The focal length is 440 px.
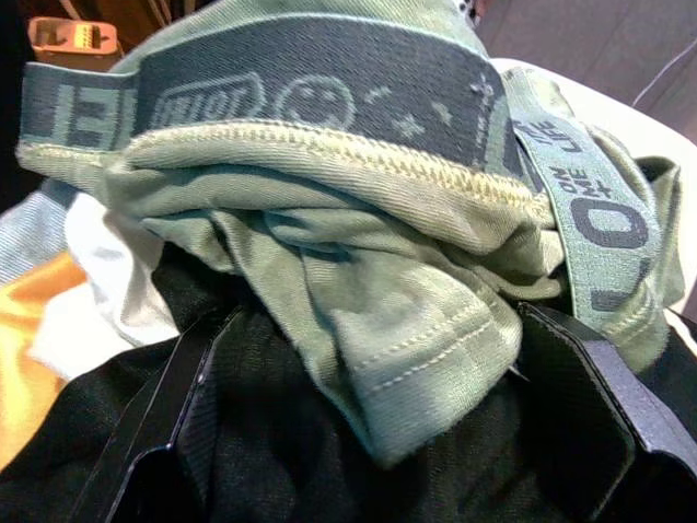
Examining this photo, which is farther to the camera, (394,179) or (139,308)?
(139,308)

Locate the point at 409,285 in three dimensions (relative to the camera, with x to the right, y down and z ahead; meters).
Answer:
(0.011, 0.004, 0.078)

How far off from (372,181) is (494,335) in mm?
36

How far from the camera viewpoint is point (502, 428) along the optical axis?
0.087m

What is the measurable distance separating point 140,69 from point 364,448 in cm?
11.1

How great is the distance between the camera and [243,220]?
0.294ft

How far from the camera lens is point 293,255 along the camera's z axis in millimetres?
90

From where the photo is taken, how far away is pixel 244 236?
0.089m

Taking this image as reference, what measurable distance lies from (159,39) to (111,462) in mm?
100

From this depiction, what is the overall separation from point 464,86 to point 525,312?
1.98 inches

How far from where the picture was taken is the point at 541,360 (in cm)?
9.3

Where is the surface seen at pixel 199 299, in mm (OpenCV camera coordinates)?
(-35, 9, 102)

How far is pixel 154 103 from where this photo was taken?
0.108 m

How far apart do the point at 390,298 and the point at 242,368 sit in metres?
0.036

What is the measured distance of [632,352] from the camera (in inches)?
4.14

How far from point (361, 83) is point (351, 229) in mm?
28

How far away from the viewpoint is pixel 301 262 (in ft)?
0.296

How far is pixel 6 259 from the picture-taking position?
0.146 metres

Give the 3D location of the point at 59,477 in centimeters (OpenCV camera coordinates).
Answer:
(-5.6, 4.2, 8.4)

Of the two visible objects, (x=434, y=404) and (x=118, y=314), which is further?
(x=118, y=314)

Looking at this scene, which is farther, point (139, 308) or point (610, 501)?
point (139, 308)
